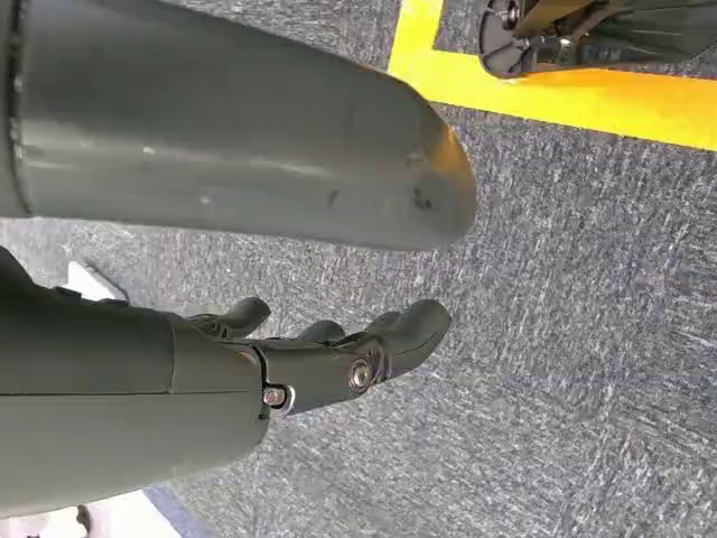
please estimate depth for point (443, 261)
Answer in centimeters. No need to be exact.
about 64 centimeters
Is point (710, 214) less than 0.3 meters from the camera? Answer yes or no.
no
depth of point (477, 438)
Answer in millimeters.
about 643 millimeters
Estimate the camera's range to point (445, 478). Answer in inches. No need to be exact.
about 27 inches
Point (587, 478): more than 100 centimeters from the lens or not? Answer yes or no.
no
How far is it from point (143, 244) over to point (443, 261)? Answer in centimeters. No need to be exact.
about 67 centimeters
